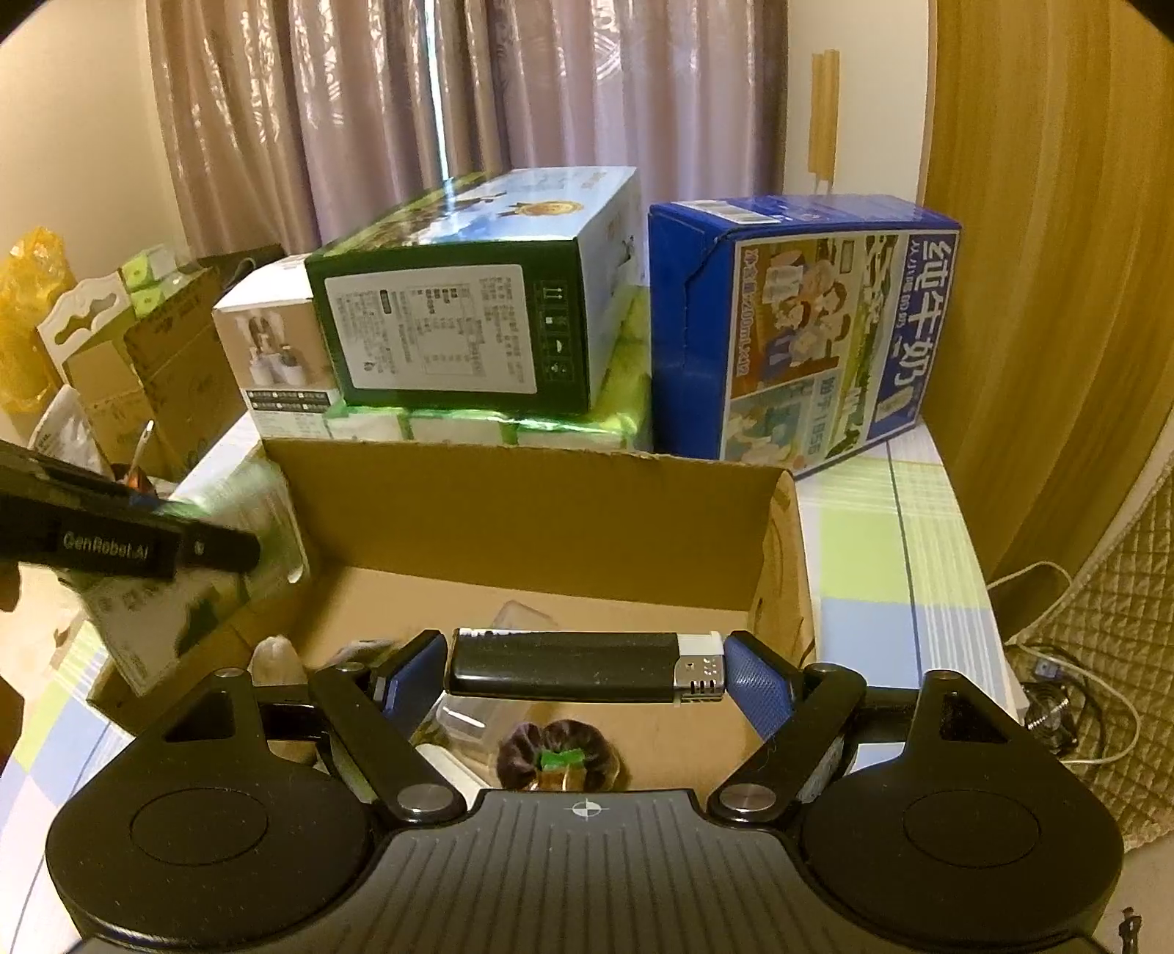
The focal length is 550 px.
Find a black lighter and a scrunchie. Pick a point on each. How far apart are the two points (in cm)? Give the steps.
Black lighter: pixel (565, 664), depth ~ 13.5 cm
Scrunchie: pixel (562, 756), depth ~ 25.8 cm
Gap across the image ~ 8.7 cm
Depth gap = 25.8 - 13.5 = 12.3 cm
Distance = sqrt(gap across the image**2 + depth gap**2) = sqrt(8.7**2 + 12.3**2) = 15.1 cm
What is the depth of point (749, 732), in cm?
29.4
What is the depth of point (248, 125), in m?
1.079
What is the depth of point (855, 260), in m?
0.327
